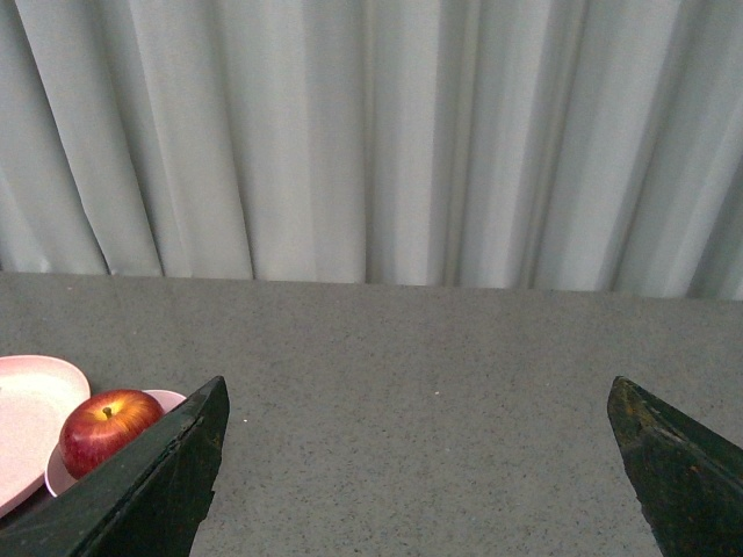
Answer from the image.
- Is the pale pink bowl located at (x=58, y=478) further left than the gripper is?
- yep
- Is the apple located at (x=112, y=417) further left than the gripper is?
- yep
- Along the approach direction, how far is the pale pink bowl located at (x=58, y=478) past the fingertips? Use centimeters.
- 17.1 cm
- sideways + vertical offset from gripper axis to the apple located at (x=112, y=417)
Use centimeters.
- left by 21.7 cm; down by 20.6 cm
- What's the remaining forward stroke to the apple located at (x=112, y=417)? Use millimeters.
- 188 mm
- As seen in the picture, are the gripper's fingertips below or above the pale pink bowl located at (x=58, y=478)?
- above
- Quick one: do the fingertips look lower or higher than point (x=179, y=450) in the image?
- higher
